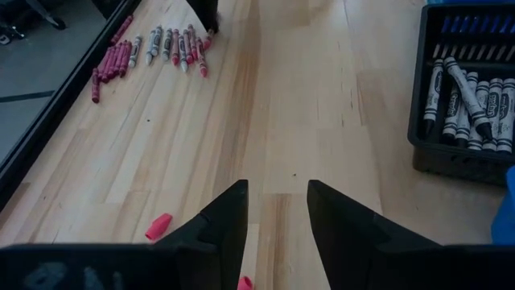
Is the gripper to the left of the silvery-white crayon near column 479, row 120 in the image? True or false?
True.
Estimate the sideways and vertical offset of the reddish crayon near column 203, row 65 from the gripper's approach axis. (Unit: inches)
It's 3.4 in left and 1.6 in up in the gripper's frame.
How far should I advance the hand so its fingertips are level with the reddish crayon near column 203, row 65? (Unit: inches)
The reddish crayon near column 203, row 65: 10.4 in.
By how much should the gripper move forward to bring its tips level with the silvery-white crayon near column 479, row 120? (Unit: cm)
The silvery-white crayon near column 479, row 120: 9.4 cm.
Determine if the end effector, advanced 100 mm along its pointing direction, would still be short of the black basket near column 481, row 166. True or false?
False.
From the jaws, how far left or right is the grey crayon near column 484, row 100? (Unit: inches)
My estimate is 6.8 in right.
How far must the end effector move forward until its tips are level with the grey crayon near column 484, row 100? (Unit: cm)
Something like 11.6 cm.
